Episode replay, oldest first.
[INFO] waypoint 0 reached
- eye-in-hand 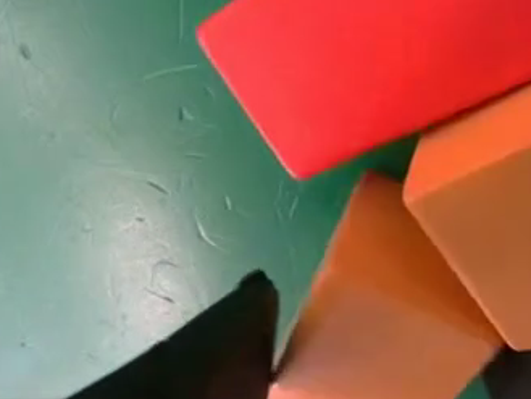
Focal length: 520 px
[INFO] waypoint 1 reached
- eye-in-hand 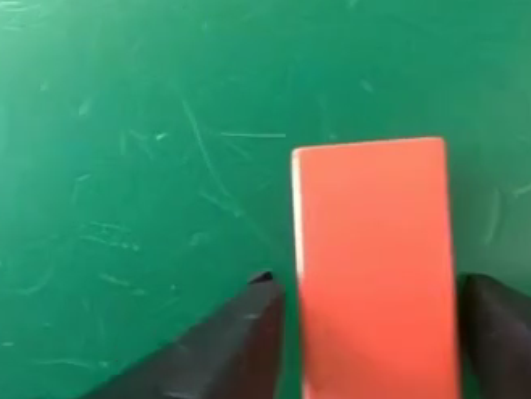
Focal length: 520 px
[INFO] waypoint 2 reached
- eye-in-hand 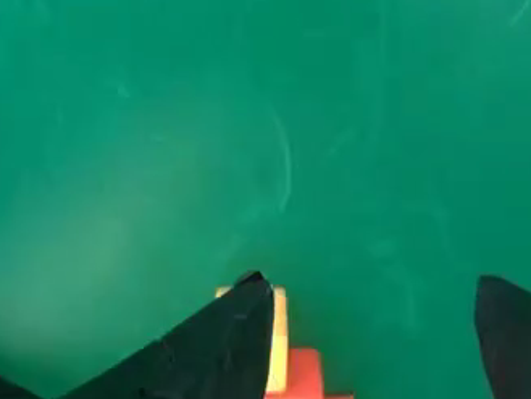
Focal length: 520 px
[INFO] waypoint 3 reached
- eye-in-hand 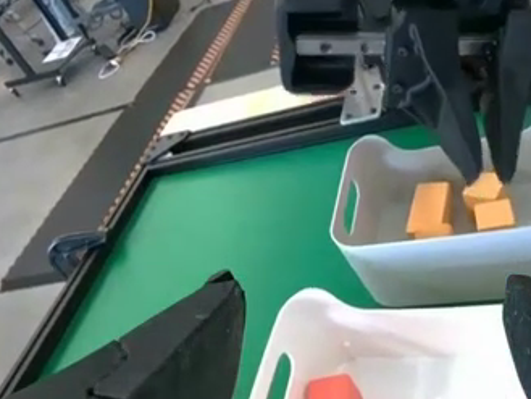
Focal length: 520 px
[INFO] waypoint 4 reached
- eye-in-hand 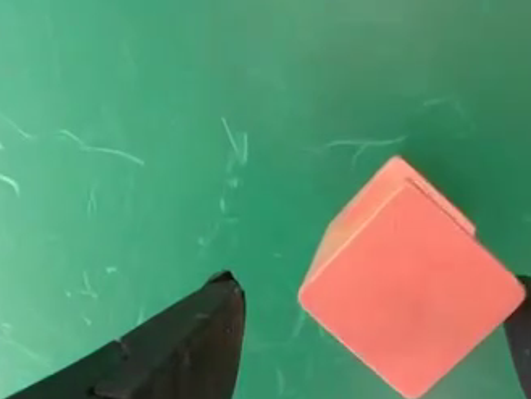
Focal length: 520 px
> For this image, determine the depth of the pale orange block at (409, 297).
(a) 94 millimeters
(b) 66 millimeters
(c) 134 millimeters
a
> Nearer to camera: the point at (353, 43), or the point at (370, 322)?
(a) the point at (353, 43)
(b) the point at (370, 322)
b
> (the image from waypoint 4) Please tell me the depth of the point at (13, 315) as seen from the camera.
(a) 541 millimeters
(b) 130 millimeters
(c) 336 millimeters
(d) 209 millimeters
d
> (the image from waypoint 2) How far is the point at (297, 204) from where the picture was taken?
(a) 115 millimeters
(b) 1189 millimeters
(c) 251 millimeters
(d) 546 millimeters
c
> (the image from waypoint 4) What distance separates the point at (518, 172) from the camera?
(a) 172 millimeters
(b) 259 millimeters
a
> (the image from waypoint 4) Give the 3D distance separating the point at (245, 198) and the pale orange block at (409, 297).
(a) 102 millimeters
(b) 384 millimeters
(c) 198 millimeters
a
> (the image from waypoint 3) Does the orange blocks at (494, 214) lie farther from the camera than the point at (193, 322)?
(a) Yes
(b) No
a
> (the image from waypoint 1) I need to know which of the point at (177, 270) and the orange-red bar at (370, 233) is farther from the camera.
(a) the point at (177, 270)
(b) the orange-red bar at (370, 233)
a
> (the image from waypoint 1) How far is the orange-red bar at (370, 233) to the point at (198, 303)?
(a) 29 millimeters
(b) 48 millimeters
b
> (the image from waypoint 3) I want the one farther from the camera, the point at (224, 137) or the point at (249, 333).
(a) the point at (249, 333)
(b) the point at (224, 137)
b
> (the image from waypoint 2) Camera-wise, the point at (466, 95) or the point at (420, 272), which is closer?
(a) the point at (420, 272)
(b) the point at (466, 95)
b
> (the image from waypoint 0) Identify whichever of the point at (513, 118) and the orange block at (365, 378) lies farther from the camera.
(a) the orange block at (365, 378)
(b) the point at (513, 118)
a
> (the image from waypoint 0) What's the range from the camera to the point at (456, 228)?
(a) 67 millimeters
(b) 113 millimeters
a
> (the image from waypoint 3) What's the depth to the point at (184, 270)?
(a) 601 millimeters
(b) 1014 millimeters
a
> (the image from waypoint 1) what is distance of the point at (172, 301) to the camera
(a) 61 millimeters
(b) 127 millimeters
b
